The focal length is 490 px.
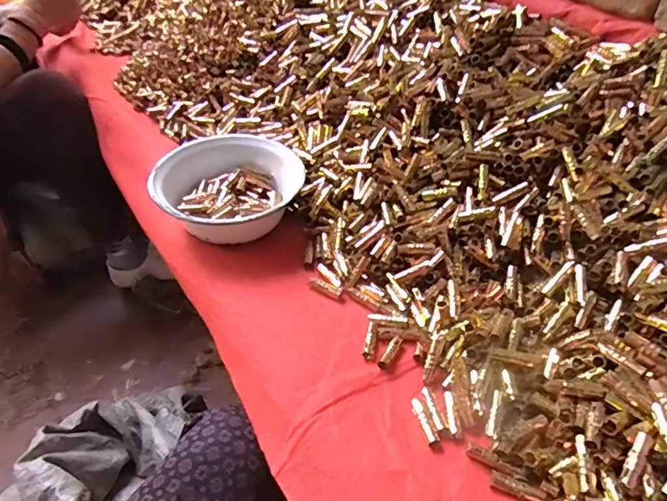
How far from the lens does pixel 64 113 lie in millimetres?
939

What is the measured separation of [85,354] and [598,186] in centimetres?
99.6

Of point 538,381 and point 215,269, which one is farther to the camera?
point 215,269

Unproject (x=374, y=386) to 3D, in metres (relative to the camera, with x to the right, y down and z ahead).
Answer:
(0.037, 0.122, 0.441)

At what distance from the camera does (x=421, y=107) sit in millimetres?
620

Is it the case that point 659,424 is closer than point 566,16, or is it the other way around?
point 659,424

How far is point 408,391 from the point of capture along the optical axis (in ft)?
1.444

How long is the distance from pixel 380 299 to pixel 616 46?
44.2 cm

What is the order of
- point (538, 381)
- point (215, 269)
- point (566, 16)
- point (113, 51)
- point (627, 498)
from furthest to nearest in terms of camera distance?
point (113, 51) → point (566, 16) → point (215, 269) → point (538, 381) → point (627, 498)

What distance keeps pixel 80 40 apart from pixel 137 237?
48.7cm

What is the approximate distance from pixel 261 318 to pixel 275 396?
0.299 ft

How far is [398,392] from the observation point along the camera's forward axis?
17.25 inches

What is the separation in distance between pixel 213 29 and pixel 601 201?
69.1 centimetres

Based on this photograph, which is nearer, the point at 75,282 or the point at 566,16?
the point at 566,16

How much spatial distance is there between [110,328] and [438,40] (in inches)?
34.58

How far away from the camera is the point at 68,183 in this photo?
3.423ft

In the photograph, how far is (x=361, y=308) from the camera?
1.671 feet

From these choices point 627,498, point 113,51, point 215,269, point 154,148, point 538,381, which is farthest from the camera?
point 113,51

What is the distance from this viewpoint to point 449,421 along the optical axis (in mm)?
410

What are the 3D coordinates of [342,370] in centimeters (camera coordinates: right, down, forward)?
(0.9, 11.0, 44.8)

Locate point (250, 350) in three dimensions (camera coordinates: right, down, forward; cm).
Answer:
(-8.0, 9.6, 47.0)

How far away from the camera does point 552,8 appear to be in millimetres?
681

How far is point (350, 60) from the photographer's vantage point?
0.730m
